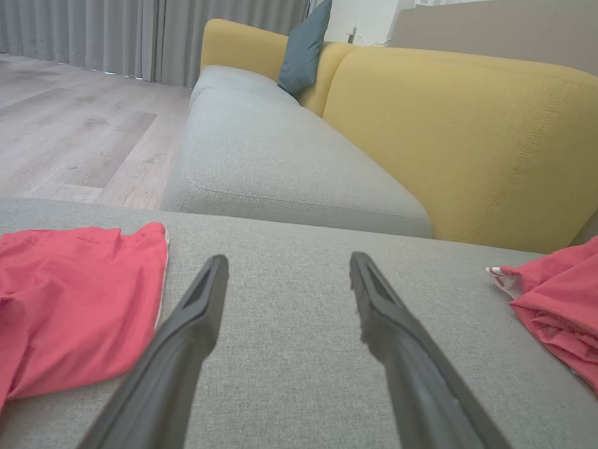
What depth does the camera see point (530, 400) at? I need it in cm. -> That's 23.2 cm.
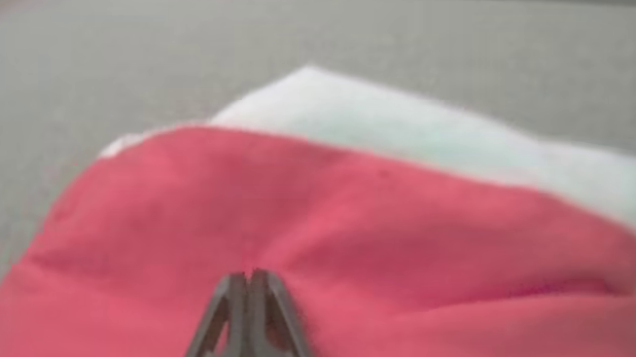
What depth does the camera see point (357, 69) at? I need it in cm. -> That's 23.4 cm.
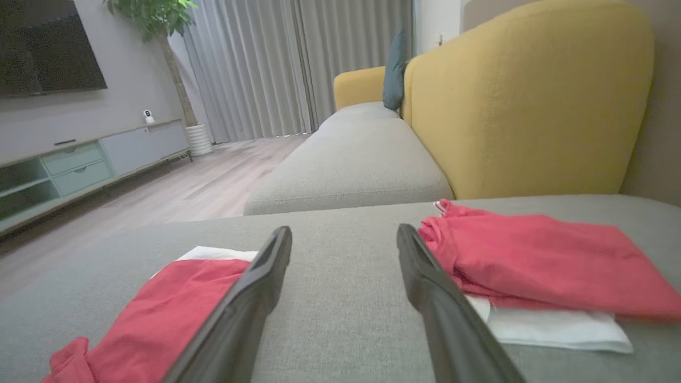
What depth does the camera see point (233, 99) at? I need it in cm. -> That's 375.2 cm.
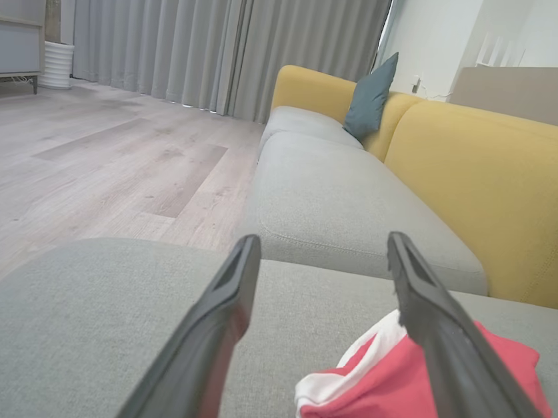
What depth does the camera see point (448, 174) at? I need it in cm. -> That's 101.6 cm.
